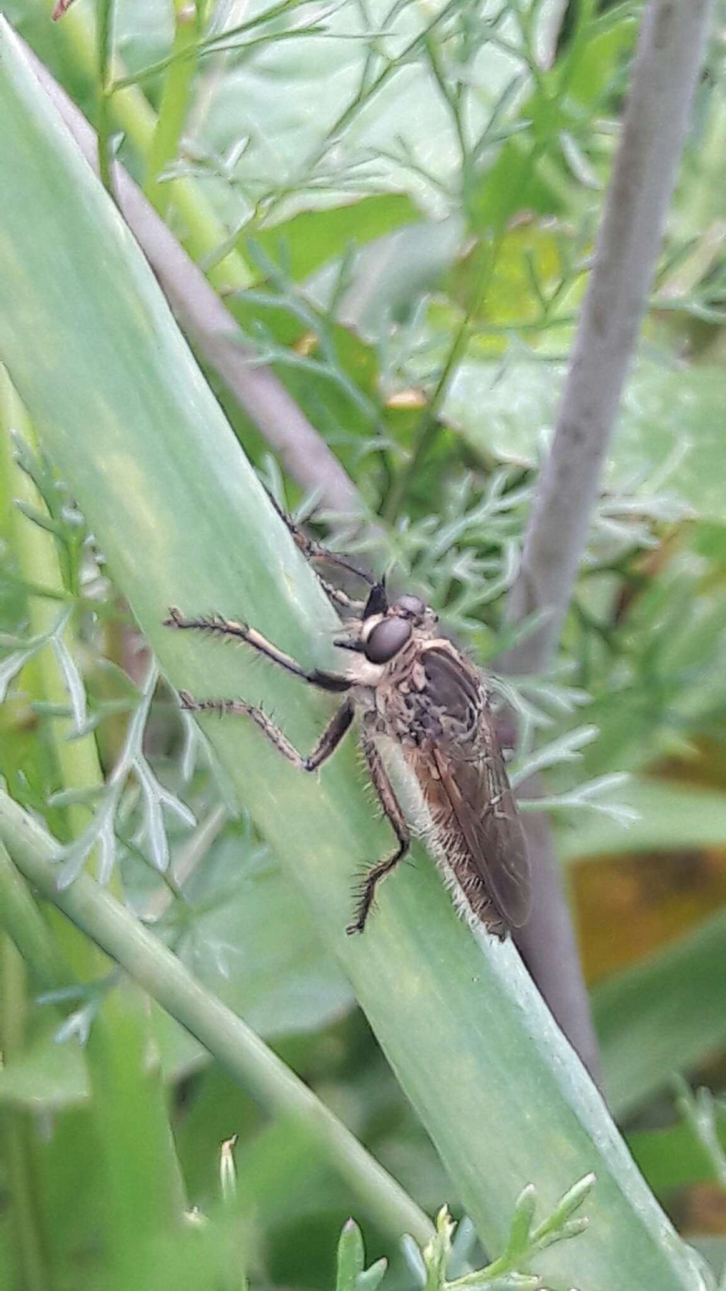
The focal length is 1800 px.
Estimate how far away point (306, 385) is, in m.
0.10
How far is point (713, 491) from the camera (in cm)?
10.6
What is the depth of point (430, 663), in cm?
9.4
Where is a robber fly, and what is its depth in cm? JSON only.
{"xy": [409, 741], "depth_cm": 9.4}
